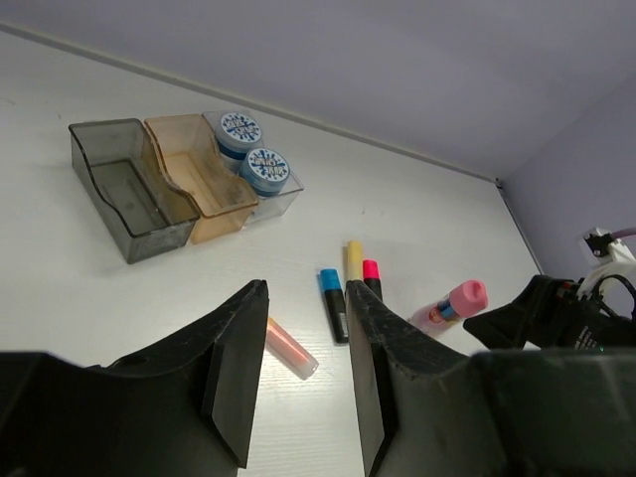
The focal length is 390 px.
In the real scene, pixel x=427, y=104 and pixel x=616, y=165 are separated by 16.4 inches, point to point.
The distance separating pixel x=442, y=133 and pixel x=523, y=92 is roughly 7.0 inches.
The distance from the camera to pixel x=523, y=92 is 31.9 inches.
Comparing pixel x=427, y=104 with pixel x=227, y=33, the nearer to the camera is pixel x=227, y=33.
